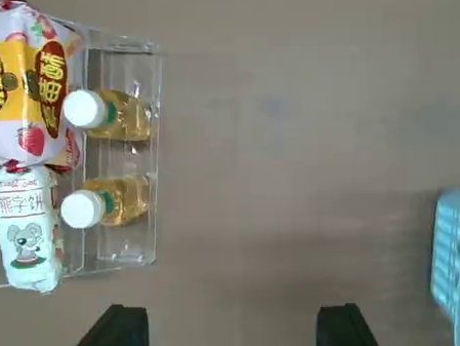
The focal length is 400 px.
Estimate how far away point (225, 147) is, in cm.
57.7
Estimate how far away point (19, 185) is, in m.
0.419
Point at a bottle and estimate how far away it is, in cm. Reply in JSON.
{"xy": [112, 114], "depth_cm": 45.4}
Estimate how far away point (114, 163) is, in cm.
58.3
